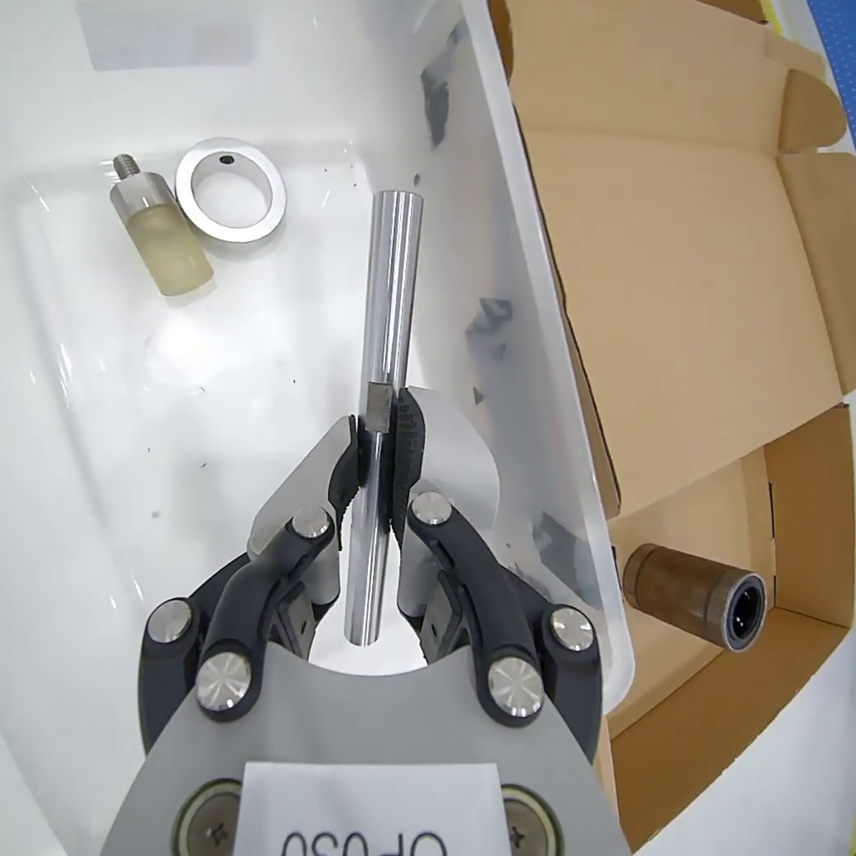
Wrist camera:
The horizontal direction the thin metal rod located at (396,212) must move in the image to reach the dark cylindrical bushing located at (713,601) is right.
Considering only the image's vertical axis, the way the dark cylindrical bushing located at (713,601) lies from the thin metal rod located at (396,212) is down.
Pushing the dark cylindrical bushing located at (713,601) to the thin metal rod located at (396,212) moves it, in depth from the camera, closer
